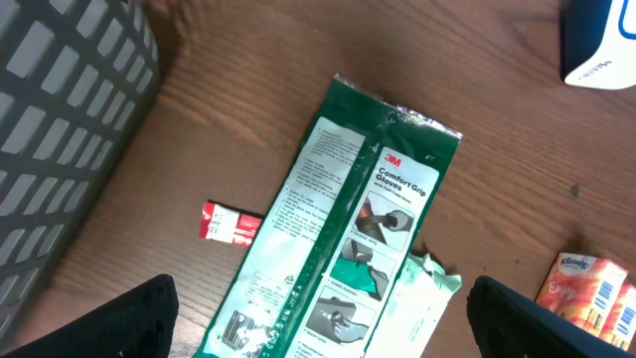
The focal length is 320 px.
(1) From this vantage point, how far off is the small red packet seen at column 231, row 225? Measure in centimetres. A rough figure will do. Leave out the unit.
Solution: 30
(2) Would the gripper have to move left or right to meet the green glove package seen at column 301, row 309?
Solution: left
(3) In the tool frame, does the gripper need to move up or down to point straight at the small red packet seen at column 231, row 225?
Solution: down
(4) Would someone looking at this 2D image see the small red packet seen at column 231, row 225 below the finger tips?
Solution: no
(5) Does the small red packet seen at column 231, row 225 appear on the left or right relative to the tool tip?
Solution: left
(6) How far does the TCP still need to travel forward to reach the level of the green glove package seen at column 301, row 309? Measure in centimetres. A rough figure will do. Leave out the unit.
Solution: 13
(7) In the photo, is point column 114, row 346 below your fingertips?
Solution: yes
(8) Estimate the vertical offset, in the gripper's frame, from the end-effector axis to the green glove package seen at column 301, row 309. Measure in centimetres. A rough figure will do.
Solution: down by 16
